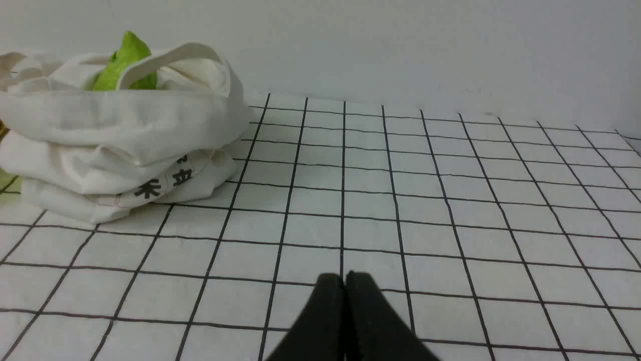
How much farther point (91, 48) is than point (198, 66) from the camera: six inches.
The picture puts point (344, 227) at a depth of fifteen inches.
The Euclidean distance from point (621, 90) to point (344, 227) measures seventeen inches.
